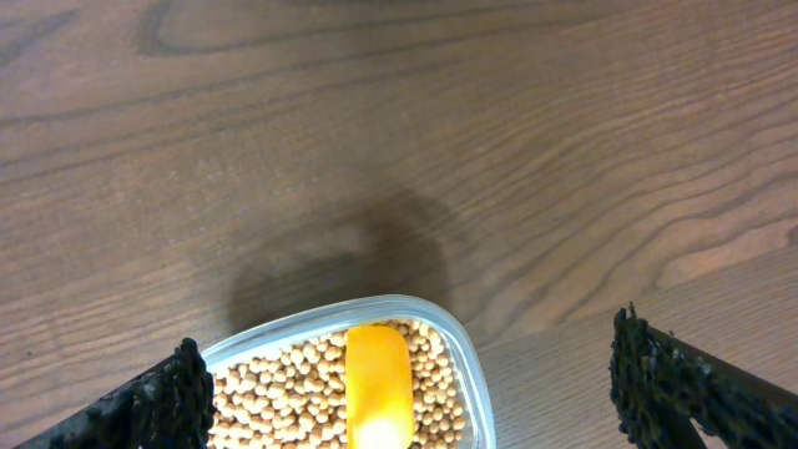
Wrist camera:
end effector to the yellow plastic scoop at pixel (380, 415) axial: 2 inches
